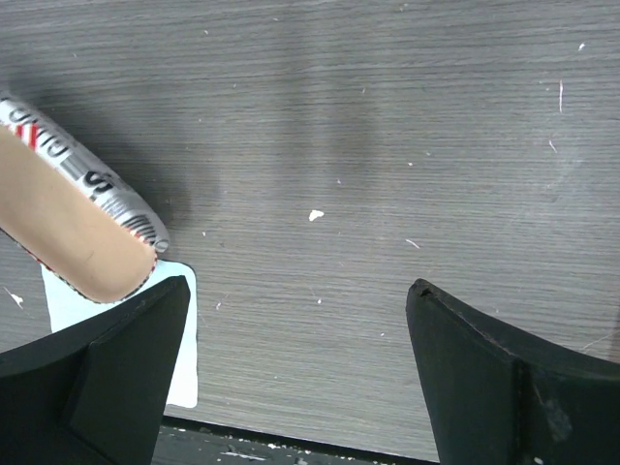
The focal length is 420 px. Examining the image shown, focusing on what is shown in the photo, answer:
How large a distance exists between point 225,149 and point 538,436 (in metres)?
0.24

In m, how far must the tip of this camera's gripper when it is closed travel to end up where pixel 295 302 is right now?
0.15

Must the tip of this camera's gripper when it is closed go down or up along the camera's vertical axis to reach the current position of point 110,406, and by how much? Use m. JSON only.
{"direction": "down", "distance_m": 0.019}

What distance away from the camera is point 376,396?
31.1cm

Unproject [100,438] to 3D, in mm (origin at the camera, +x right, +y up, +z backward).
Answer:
(-44, -44, -86)

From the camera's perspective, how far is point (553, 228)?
24.8 centimetres

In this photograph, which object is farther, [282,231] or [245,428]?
[245,428]

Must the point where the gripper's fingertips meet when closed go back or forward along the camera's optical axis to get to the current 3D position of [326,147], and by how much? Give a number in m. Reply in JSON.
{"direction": "forward", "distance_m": 0.112}

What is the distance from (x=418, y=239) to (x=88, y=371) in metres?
0.22

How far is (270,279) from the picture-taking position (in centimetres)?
29.8

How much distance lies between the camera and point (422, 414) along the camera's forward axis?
0.31 m

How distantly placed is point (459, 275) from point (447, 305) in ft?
0.54

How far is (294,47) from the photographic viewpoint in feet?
0.81

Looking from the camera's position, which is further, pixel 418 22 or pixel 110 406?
pixel 418 22

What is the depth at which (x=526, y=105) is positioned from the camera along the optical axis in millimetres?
231

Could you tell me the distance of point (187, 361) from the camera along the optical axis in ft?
1.11

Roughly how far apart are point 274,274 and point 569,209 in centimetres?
18.8

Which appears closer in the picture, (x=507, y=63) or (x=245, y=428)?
(x=507, y=63)

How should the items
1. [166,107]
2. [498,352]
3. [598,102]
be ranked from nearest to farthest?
[498,352]
[598,102]
[166,107]

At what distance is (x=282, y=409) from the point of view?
33.3 cm

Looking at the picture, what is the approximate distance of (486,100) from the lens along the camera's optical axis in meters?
0.23

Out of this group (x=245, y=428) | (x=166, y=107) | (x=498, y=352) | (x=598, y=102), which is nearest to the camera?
(x=498, y=352)

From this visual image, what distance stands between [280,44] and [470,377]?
8.54 inches

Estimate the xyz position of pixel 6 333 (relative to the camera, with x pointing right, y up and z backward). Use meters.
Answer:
(-0.278, -0.093, -0.373)

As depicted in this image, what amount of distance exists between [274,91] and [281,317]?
6.15 inches

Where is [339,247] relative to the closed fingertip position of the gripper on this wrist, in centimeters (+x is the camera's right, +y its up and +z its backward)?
(2.5, 1.0, -13.1)

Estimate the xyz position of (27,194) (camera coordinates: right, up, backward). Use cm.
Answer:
(-17.7, 2.4, -25.7)
